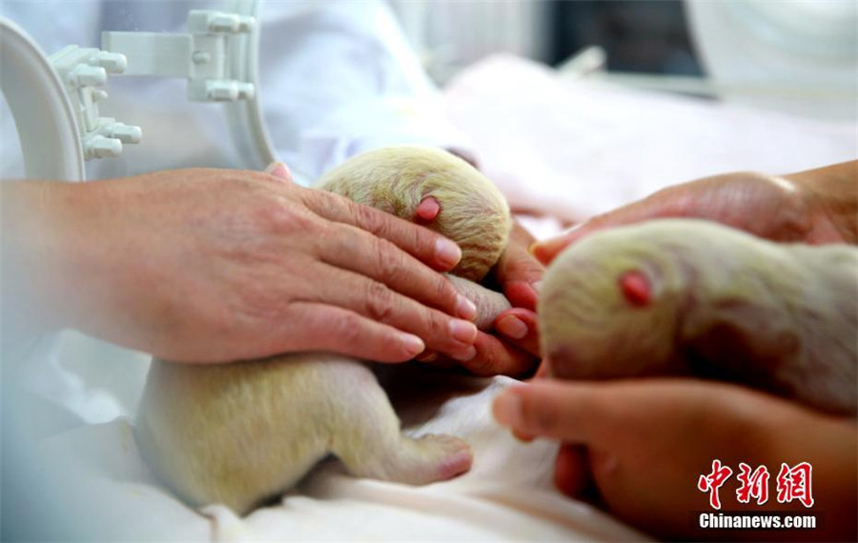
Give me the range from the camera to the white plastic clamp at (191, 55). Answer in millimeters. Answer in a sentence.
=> It's about 672 mm away.
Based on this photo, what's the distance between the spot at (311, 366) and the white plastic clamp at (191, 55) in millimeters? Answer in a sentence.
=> I'd say 240 mm.
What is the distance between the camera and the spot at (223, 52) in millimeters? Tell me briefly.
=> 693 mm.
